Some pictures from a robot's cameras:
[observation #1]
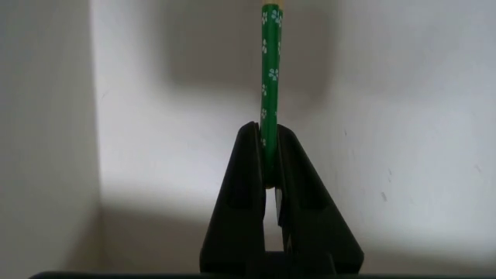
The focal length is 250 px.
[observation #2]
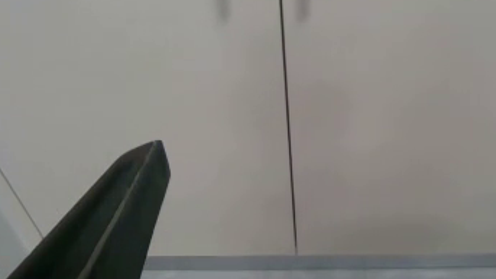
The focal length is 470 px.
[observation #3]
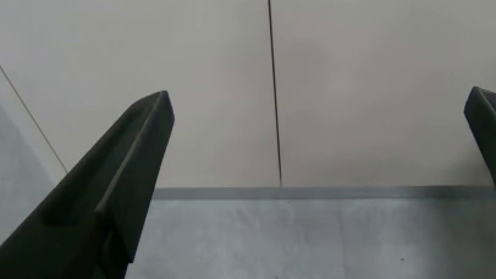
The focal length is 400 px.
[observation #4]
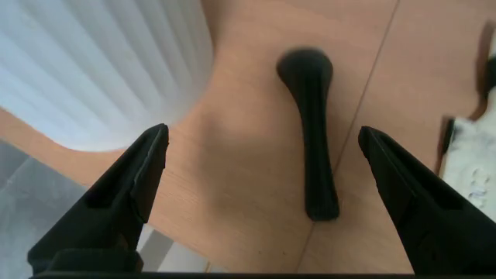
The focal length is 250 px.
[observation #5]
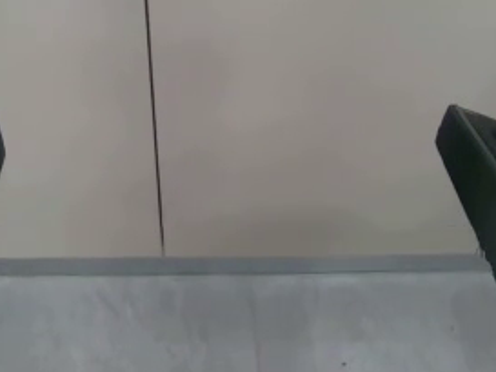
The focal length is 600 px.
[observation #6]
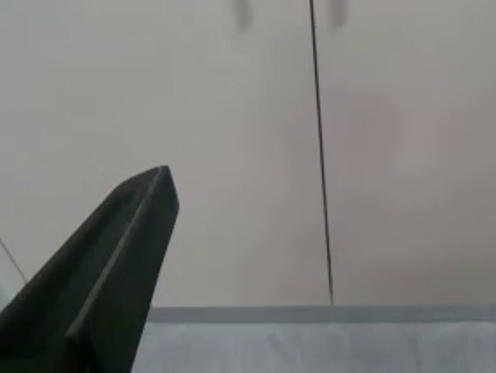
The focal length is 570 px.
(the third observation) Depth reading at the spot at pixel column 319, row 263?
It's 77.0 centimetres away.
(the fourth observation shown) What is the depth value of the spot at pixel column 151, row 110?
I'd say 19.2 centimetres.
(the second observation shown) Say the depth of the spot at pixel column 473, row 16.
About 47.9 centimetres from the camera.
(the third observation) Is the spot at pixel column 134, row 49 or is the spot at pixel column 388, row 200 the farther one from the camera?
The spot at pixel column 388, row 200.
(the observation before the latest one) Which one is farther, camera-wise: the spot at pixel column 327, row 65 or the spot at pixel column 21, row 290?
The spot at pixel column 21, row 290 is the more distant one.
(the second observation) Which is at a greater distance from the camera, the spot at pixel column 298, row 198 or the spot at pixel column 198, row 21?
The more distant is the spot at pixel column 298, row 198.
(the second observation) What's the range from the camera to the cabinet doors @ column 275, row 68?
54.3 centimetres, roughly.
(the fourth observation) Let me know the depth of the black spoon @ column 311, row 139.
Its depth is about 19.8 centimetres.
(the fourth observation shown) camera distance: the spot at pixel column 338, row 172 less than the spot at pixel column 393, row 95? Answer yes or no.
Yes.
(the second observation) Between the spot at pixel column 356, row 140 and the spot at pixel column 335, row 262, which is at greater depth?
The farther one is the spot at pixel column 335, row 262.
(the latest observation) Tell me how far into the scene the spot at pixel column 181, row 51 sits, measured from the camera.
Looks like 53.7 centimetres.
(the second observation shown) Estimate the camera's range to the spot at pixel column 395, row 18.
Roughly 48.9 centimetres from the viewpoint.
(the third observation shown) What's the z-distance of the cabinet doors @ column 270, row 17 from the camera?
Looks like 51.9 centimetres.
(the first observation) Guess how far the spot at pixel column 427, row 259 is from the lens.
Maybe 19.9 centimetres.
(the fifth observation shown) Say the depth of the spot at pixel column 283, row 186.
That's 69.0 centimetres.
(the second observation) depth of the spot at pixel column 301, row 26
I'd estimate 50.8 centimetres.
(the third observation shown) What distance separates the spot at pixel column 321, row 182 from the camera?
Its depth is about 75.4 centimetres.
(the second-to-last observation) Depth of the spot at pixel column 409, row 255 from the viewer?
Somewhere near 80.1 centimetres.
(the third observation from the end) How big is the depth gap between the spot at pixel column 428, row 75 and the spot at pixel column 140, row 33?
Depth difference is 10.2 centimetres.
